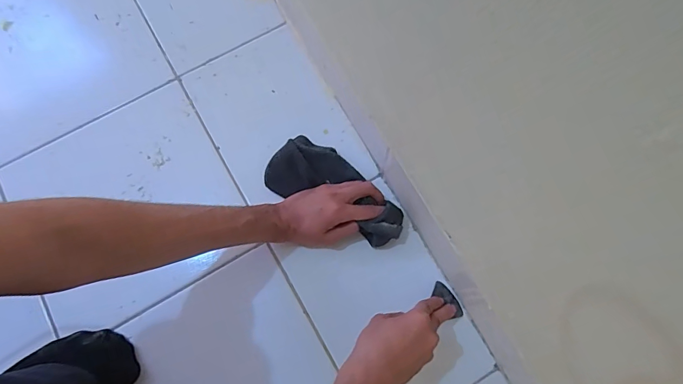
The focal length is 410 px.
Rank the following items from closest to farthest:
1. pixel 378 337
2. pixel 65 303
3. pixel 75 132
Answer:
pixel 378 337
pixel 65 303
pixel 75 132

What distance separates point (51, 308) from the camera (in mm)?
541

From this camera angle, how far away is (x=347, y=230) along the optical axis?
0.545m

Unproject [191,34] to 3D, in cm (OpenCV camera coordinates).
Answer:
(-24.5, -25.8, 67.2)

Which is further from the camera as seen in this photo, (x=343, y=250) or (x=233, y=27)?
(x=233, y=27)

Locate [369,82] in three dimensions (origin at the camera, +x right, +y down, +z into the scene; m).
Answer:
(0.043, -0.166, 0.624)

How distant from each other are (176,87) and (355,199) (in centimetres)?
34.5

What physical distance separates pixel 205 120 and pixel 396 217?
32.5 cm

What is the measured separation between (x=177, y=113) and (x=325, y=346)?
40.9 cm

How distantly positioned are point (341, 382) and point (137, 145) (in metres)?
0.453

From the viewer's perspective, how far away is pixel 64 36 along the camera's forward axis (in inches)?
27.70

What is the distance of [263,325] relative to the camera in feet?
1.796

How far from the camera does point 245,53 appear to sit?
0.667 metres

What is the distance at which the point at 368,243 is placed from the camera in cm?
57.5

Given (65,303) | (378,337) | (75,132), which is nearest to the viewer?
(378,337)

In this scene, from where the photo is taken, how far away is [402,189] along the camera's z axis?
0.595 meters

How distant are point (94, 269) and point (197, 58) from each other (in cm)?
41.2

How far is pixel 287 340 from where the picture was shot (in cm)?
54.0

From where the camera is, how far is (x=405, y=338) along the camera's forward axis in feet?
1.387

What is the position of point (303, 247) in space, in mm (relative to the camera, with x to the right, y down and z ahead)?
(-53, 77, 572)

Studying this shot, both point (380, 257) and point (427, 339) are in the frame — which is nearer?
point (427, 339)

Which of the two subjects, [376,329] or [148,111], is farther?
[148,111]

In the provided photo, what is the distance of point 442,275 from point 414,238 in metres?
0.062
